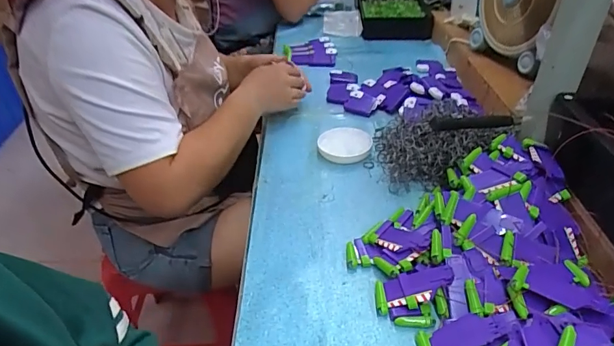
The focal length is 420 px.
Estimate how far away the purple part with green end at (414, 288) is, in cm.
47.1
